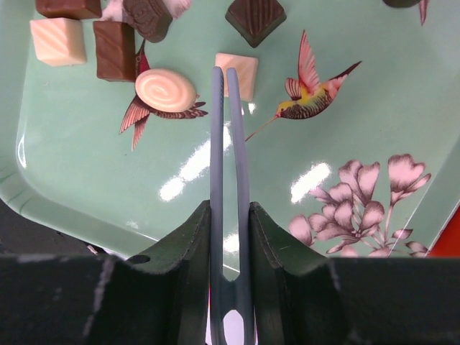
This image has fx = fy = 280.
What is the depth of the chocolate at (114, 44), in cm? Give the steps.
Real size ≈ 3.3 cm
Opposite edges: (113, 22), (117, 80)
Size in pixels = √((117 − 113)² + (80 − 22)²) = 58 px
Depth = focal length × real size / size in pixels = 280 × 3.3 / 58 = 15.9 cm
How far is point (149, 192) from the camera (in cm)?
20.6
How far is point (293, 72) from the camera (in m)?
0.174
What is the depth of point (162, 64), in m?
0.181
